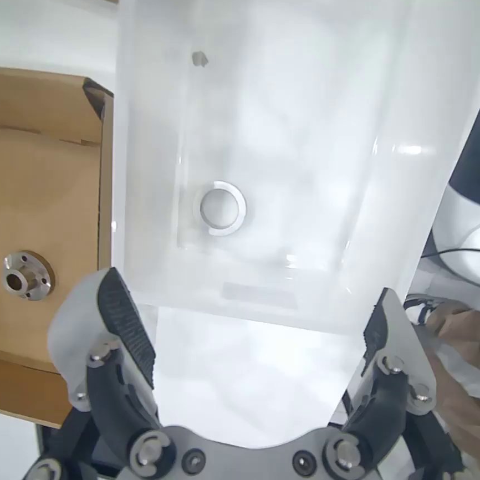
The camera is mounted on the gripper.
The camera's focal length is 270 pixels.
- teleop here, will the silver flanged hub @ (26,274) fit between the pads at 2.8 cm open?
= No
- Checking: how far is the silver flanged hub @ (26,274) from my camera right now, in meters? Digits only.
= 0.274
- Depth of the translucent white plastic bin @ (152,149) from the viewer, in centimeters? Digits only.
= 22.9
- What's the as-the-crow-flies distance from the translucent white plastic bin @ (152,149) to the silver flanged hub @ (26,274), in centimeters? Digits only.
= 19.1
